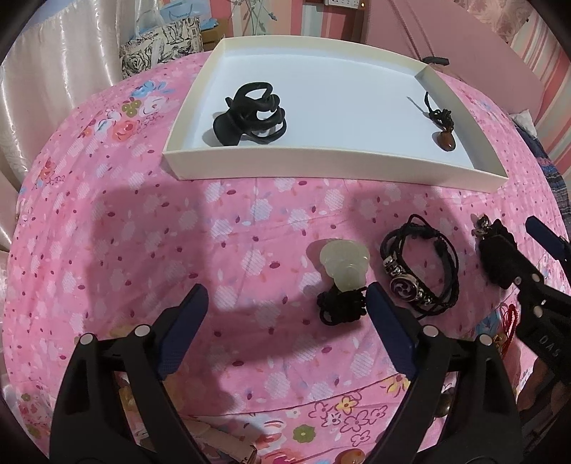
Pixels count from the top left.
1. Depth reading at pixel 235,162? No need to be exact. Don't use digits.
fourteen centimetres
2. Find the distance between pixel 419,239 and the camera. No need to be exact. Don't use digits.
fourteen centimetres
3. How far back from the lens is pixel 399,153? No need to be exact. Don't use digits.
eighteen centimetres
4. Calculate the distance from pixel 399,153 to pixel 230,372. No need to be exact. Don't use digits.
twenty-two centimetres
